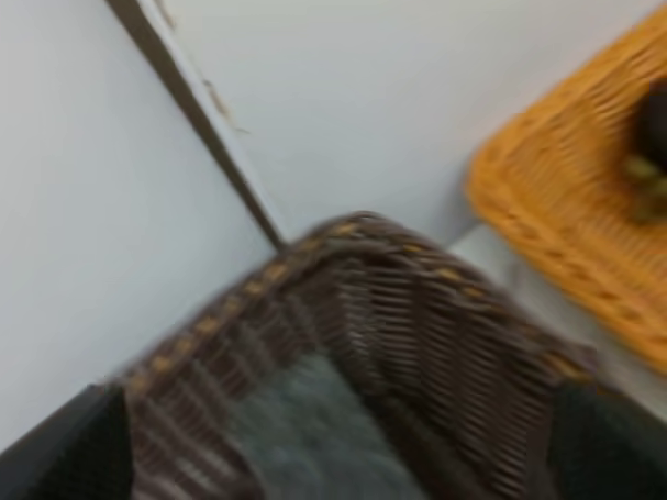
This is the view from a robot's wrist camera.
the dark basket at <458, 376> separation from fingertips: 7 in
